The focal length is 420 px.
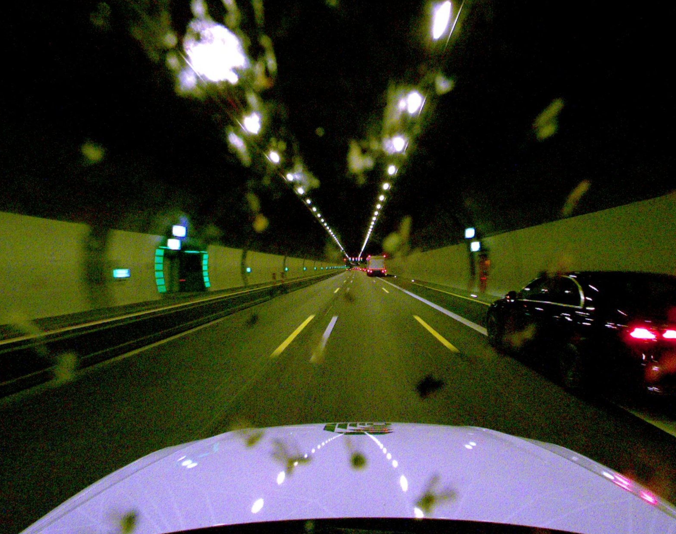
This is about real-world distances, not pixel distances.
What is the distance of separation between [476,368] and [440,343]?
206 cm

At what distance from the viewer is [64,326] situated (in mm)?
11875

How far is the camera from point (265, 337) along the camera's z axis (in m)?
9.49

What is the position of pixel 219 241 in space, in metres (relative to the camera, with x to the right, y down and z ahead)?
(-8.05, -1.74, 28.69)

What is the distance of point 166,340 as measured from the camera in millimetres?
9254

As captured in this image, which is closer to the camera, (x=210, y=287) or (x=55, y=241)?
(x=55, y=241)

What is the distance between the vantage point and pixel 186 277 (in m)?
25.7

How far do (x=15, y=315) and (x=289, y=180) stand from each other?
19.0 meters

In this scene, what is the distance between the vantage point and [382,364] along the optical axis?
21.4 ft

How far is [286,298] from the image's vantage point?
21.4 meters

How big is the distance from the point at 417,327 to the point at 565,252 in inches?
267

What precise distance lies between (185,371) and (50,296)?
974cm

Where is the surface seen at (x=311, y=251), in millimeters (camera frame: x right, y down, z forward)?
(-4845, -2957, 78511)

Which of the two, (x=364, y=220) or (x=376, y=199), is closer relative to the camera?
(x=376, y=199)

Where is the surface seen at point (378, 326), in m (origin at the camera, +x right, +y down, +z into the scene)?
(1.08, 1.51, 10.82)

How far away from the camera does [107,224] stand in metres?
16.2

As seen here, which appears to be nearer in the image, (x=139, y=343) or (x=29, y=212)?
(x=139, y=343)

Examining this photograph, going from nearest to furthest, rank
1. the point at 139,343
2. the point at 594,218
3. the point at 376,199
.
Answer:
the point at 139,343, the point at 594,218, the point at 376,199

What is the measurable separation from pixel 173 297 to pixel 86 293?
22.1ft

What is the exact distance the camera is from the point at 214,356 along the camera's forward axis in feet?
24.6

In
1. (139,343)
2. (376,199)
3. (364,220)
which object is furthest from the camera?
(364,220)

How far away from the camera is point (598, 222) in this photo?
11.5 meters

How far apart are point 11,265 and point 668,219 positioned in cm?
1689
